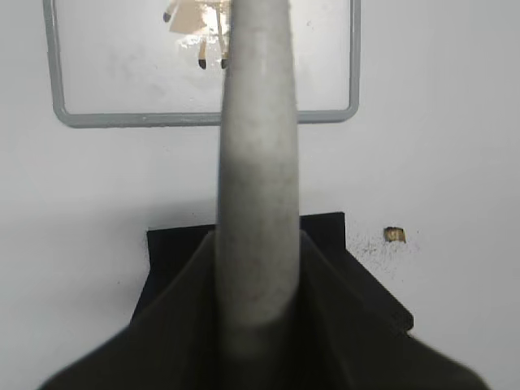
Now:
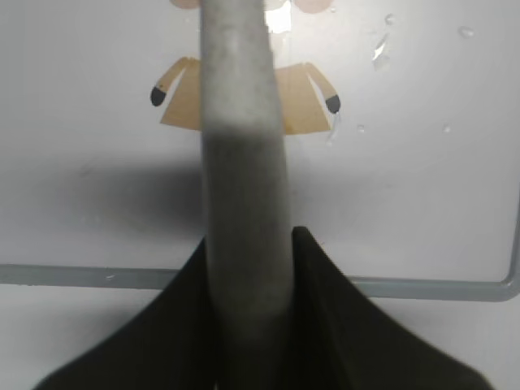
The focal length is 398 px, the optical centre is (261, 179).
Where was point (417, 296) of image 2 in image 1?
[306, 122]
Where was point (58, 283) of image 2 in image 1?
[116, 124]
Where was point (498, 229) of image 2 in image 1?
[341, 83]
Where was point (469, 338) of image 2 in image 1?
[334, 146]
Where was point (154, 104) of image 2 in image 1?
[165, 21]
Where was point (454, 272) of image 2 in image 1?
[322, 107]
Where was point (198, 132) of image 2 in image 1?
[189, 37]
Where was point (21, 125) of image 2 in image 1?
[95, 35]
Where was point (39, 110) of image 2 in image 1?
[105, 27]
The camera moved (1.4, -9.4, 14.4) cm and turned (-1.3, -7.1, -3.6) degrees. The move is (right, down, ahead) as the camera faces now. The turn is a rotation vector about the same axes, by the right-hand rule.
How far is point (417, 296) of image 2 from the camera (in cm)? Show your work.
Match in image 1: (306, 122)
Lens distortion: small
With the camera's turn undone = (306, 122) rotated by (1.3, 7.1, 3.6) degrees = (361, 116)
Disparity in y = 116 - 296 = -180 px
Pixels from centre = 116 - 179 = -63 px
Depth = (focal length * move down - pixels from centre * move ahead) / disparity = (398 * (-9.4) - (-63) * 14.4) / (-180) = (-3741.2 - (-907.2)) / (-180) = -2834 / (-180) = 15.7 cm
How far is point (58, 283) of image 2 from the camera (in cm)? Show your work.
Match in image 1: (116, 124)
Lens distortion: small
With the camera's turn undone = (116, 124) rotated by (1.3, 7.1, 3.6) degrees = (173, 110)
Disparity in y = 110 - 283 = -173 px
Pixels from centre = 110 - 179 = -69 px
Depth = (focal length * move down - pixels from centre * move ahead) / disparity = (398 * (-9.4) - (-69) * 14.4) / (-173) = (-3741.2 - (-993.6)) / (-173) = -2747.6 / (-173) = 15.9 cm
